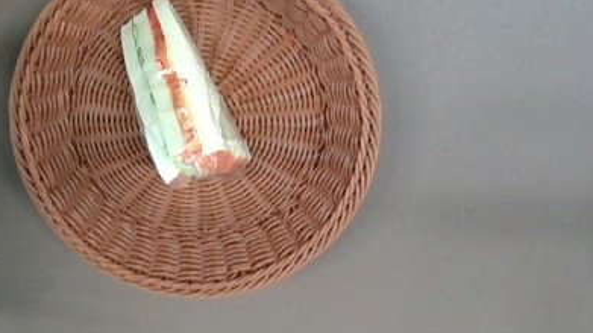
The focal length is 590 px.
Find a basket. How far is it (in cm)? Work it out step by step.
Pixel: (316, 203)
Endpoints: (9, 117), (381, 117)
Span in the image = 381 − 9 = 372 px
Physical span ≈ 29.4 cm
Distance = focal length × physical span ÷ span in the image = 590 × 29.4 ÷ 372 = 46.6 cm
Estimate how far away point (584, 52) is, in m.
0.484
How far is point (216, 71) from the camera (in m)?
0.490
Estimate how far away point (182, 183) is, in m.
0.525
